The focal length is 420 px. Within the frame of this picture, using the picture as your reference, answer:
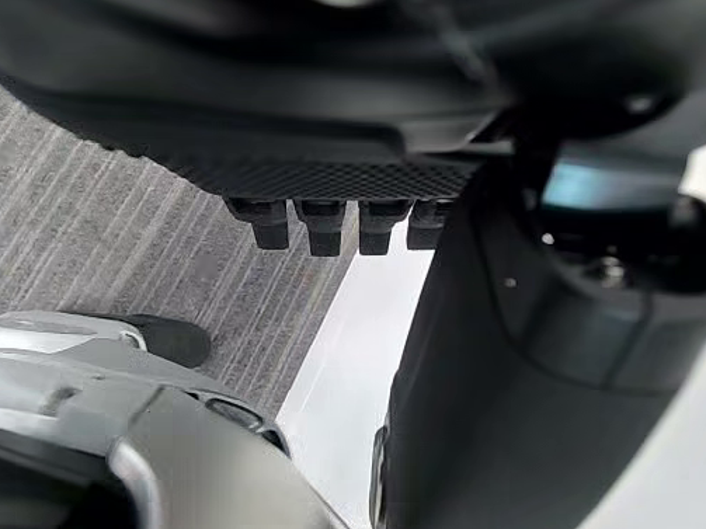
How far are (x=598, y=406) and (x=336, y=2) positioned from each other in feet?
0.168

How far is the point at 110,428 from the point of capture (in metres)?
0.062

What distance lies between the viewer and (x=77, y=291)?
0.554 meters

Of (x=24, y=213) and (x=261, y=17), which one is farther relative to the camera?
(x=24, y=213)

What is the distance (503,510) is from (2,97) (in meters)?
0.721

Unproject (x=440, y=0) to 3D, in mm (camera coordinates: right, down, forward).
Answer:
(8, -25, 42)

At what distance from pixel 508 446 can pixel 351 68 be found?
0.050 metres

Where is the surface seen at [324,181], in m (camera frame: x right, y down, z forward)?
(-0.005, -0.014, 0.075)

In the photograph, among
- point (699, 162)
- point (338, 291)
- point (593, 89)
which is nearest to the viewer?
point (593, 89)

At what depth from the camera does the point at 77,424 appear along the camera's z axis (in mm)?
61

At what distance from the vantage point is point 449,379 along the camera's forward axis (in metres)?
0.057

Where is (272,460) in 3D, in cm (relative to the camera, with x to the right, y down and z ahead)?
(-1.6, 4.0, 8.2)

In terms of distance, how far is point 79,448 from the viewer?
0.059m

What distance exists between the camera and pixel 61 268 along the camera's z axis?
549mm

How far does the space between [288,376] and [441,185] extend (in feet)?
2.069

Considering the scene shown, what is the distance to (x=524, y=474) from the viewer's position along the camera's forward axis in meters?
0.055

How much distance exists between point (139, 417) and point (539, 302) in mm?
62

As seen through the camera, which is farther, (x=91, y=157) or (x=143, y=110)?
(x=91, y=157)

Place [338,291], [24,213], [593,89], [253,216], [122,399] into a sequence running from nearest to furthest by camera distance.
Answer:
[593,89] → [122,399] → [253,216] → [24,213] → [338,291]

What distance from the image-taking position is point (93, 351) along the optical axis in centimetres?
13.4

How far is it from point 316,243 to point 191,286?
526 mm

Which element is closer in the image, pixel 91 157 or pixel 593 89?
pixel 593 89

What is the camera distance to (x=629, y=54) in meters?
0.041
